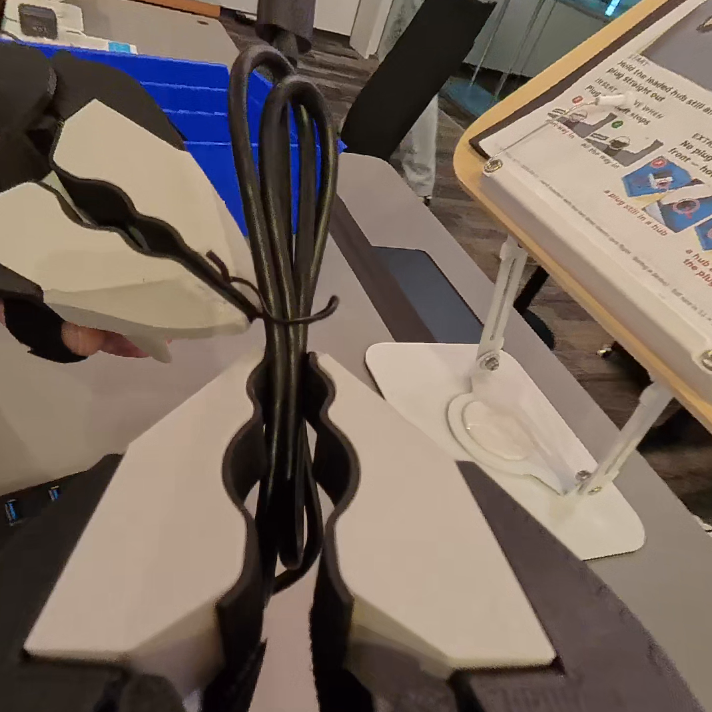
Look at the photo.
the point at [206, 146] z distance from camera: 466 millimetres
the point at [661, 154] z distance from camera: 358 millimetres
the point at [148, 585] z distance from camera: 66 millimetres
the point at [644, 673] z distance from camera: 64 millimetres
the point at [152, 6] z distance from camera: 1654 millimetres
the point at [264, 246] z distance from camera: 122 millimetres
